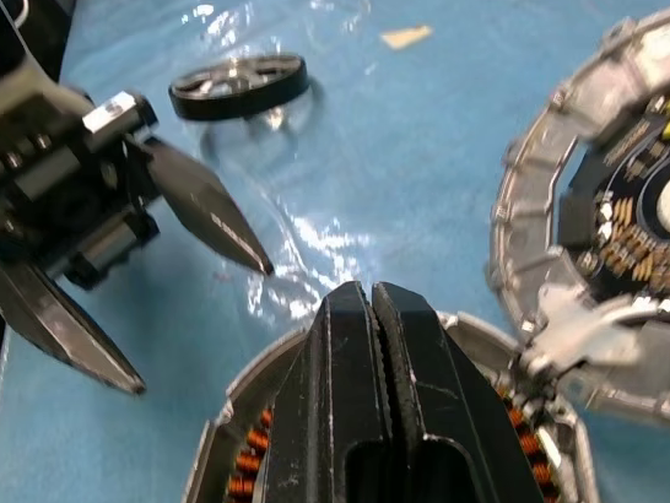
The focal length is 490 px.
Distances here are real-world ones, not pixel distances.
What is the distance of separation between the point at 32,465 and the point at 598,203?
0.23 m

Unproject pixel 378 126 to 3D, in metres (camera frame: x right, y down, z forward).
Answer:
(0.023, -0.067, 0.262)

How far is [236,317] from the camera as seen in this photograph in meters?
0.21

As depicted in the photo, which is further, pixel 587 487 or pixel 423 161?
pixel 423 161

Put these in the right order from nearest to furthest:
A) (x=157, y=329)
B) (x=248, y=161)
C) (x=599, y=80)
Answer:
1. (x=599, y=80)
2. (x=157, y=329)
3. (x=248, y=161)

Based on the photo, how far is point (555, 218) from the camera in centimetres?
12.2

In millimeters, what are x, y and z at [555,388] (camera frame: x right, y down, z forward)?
(46, 29, 104)

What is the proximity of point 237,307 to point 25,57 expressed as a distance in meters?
0.12

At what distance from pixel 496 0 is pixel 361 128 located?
0.13 metres

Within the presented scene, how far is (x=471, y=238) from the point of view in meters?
0.19

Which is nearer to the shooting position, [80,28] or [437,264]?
[437,264]

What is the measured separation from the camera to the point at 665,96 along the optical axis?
109 millimetres

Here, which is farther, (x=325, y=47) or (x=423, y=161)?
(x=325, y=47)

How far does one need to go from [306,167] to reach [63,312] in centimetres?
15.8

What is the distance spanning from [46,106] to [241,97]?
12.3cm

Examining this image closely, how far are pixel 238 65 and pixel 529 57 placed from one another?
166 millimetres

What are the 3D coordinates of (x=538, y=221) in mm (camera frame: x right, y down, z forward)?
(50, -7, 121)

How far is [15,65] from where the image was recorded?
146 millimetres

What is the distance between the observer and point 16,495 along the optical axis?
0.19 meters

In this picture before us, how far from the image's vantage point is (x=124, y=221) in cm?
17.8

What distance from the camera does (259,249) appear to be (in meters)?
0.14

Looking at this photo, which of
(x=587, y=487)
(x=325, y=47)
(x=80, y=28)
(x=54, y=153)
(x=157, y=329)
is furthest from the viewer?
(x=80, y=28)

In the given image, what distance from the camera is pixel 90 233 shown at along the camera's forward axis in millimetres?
173
